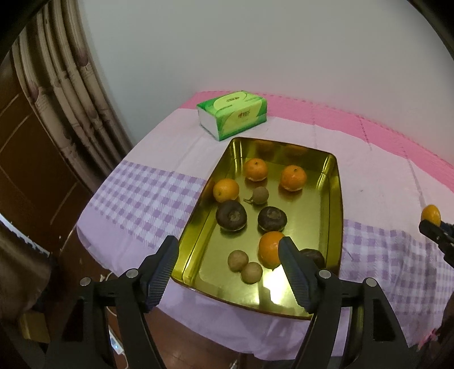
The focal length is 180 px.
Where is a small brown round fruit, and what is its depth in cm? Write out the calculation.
Location: (237, 260)
Endpoints: (229, 268), (245, 252)
Size in the image = sqrt((245 - 229)^2 + (268 - 252)^2) = 23 px
Actual size ≈ 2.6 cm
Distance = focal length * actual size / size in the image = 180 * 2.6 / 23 = 20.3 cm
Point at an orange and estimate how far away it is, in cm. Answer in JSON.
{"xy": [294, 177], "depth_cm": 24.0}
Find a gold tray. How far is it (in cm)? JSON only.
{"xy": [312, 209], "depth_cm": 23.7}
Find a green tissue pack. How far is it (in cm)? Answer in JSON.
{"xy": [226, 115], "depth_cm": 32.2}
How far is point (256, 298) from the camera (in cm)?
17.6
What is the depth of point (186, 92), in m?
0.597
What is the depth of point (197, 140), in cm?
37.1
